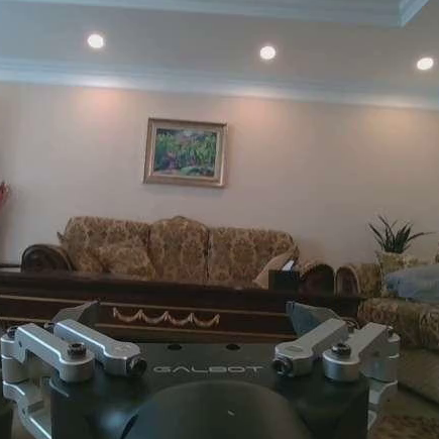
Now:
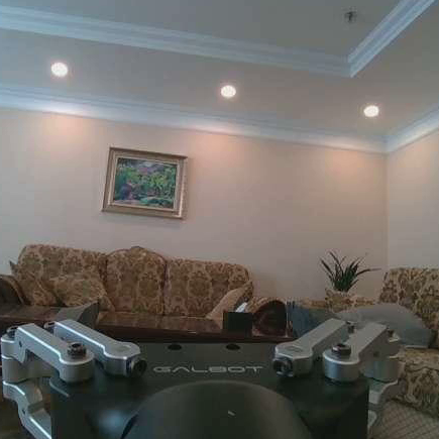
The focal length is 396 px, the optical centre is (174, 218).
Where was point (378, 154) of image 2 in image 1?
[433, 112]
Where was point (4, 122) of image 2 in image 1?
[45, 99]
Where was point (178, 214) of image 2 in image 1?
[219, 182]
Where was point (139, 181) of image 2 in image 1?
[179, 151]
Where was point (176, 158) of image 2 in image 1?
[215, 126]
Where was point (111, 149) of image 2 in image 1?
[150, 120]
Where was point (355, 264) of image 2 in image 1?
[407, 229]
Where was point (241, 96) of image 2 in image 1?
[282, 57]
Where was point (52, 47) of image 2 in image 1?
[88, 18]
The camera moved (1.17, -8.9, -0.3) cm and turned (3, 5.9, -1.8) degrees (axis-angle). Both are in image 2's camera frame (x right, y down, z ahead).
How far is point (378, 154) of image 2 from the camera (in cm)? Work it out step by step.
Match in image 1: (433, 112)
Lens distortion: small
Corrected for the turn = (433, 112) rotated by (-3, -5.9, 1.8) degrees = (378, 146)
Disparity in y = 146 - 154 = -8 px, too small to triangulate
Depth by eye ≈ 406.1 cm
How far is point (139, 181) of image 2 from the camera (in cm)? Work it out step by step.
Match in image 1: (179, 151)
Lens distortion: small
Corrected for the turn = (179, 151) rotated by (-3, -5.9, 1.8) degrees = (140, 172)
Disparity in y = 172 - 181 = -9 px, too small to triangulate
Depth by eye ≈ 368.9 cm
